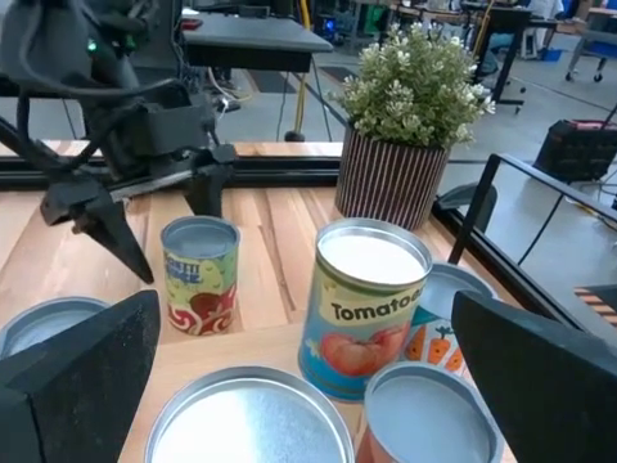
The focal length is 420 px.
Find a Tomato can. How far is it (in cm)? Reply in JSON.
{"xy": [372, 268], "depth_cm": 23.2}
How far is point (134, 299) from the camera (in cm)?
9.6
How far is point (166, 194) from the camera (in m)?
0.562
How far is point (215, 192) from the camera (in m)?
0.402
